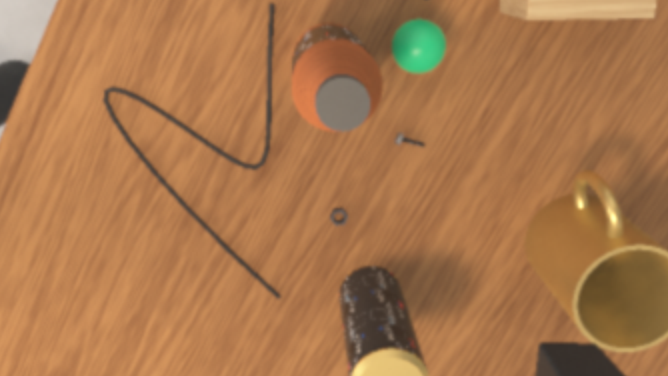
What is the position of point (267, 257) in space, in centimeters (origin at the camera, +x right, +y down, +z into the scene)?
(-5.7, 5.7, 58.4)

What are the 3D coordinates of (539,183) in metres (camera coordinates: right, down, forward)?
(0.166, -0.005, 0.575)

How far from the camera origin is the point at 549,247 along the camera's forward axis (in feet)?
1.78

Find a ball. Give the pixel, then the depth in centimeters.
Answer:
[419, 47], 49.3 centimeters

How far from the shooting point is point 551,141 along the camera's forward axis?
564 mm

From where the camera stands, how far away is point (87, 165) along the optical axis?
54.9cm

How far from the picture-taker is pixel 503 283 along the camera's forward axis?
60.3 centimetres

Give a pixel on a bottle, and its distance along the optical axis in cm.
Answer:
(339, 91), 37.4 cm

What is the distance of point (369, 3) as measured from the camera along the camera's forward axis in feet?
1.70

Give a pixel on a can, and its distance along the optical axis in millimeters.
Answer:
(381, 345), 474 millimeters

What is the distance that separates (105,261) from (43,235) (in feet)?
0.18

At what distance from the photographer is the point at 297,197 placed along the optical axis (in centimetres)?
56.8

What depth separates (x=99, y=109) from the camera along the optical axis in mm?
534

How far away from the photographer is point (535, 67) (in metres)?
0.54
